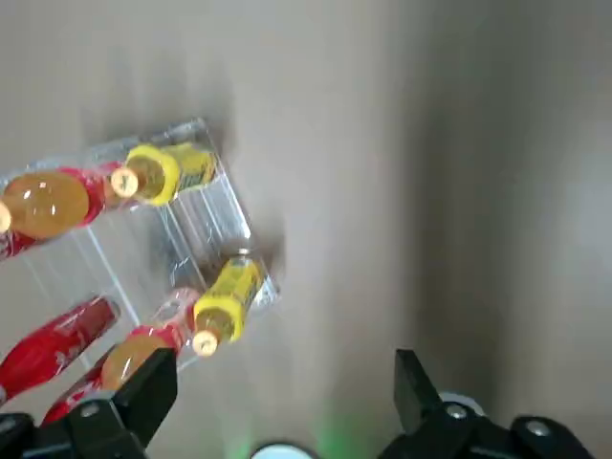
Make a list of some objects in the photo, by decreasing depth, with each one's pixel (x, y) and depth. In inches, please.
clear plastic bin: [135, 255]; 24.8 in
red bottle: [171, 326]; 17.9 in
yellow bottle: [219, 316]; 17.5 in
yellow bottle: [151, 174]; 15.7 in
red bottle: [45, 353]; 14.8 in

